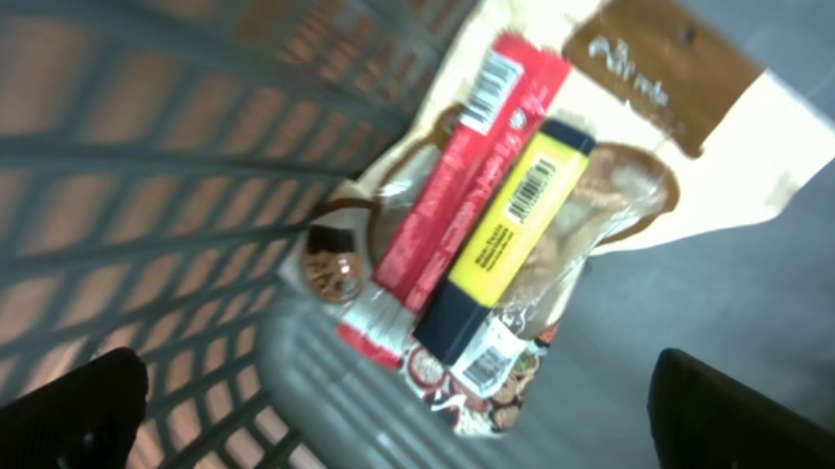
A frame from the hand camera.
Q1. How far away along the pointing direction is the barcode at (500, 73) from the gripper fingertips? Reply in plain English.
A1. Measured along the approach axis, the fingertips are short of the barcode at (500, 73) by 132 millimeters.

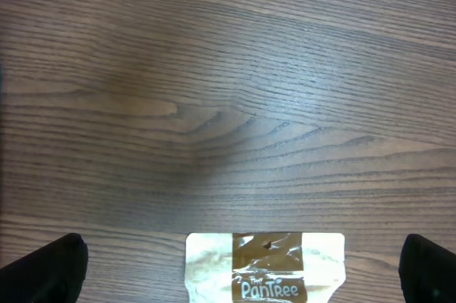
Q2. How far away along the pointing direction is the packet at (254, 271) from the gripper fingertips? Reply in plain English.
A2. Measured along the approach axis, the fingertips are short of the packet at (254, 271) by 129 millimeters.

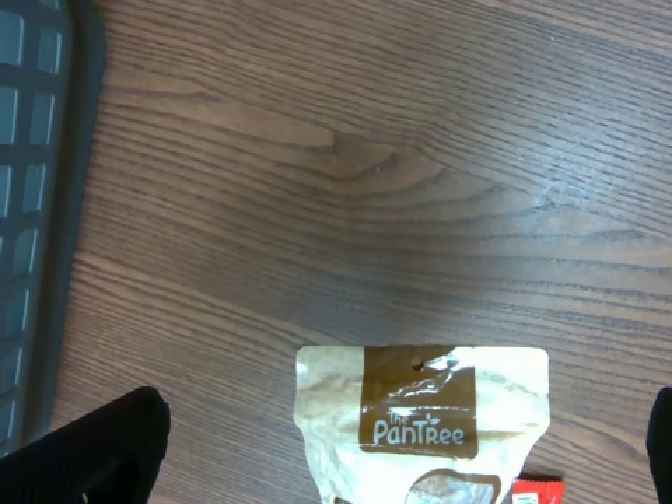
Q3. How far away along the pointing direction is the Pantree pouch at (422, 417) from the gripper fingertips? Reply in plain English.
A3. Measured along the approach axis, the fingertips are short of the Pantree pouch at (422, 417) by 129 millimeters.

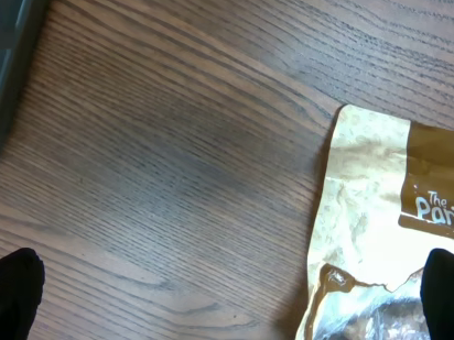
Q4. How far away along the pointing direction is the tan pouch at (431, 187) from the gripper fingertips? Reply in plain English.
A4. Measured along the approach axis, the fingertips are short of the tan pouch at (431, 187) by 103 millimeters.

